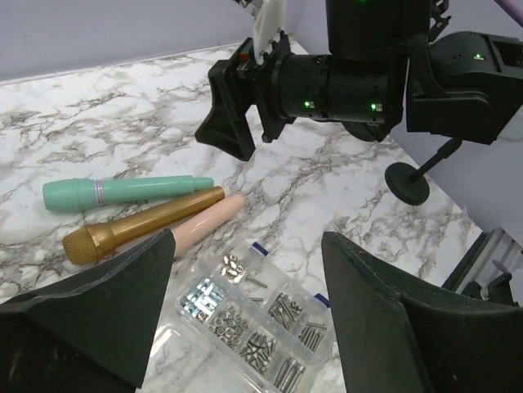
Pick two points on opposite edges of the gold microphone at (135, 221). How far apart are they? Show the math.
Physical size: about 19.9 cm
Opposite edges: (67, 255), (200, 190)
Size in pixels = sqrt((200 - 67)^2 + (255 - 190)^2) = 148 px
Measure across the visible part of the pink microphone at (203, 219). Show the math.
Physical size: about 3.3 cm
Opposite edges: (199, 213), (212, 231)
Size in pixels = sqrt((212 - 199)^2 + (231 - 213)^2) = 22 px
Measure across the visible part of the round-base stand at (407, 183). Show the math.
Physical size: about 10.6 cm
Opposite edges: (389, 166), (424, 200)
Size in pixels = sqrt((424 - 389)^2 + (200 - 166)^2) = 49 px
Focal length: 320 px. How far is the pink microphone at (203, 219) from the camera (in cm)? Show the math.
Distance = focal length * physical size / size in pixels = 320 * 3.3 / 22 = 48.0 cm
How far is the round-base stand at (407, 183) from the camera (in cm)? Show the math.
Distance = focal length * physical size / size in pixels = 320 * 10.6 / 49 = 69.2 cm
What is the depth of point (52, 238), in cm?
41.8
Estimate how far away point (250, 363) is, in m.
0.41
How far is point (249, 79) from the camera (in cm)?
27.1
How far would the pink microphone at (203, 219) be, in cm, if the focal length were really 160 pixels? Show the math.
Distance = focal length * physical size / size in pixels = 160 * 3.3 / 22 = 24.0 cm
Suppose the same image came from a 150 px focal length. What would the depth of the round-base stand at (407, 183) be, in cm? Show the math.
Distance = focal length * physical size / size in pixels = 150 * 10.6 / 49 = 32.4 cm
